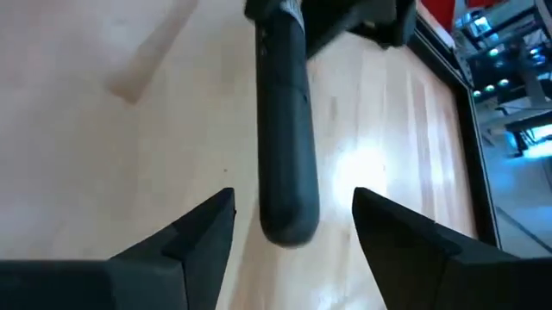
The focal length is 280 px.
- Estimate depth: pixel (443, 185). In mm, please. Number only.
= 371
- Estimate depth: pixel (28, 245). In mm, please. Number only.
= 122
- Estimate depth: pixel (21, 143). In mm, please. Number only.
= 130
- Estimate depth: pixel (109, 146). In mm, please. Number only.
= 152
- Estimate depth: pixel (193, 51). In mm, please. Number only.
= 202
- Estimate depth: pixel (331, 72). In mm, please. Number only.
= 297
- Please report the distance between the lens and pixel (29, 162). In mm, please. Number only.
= 130
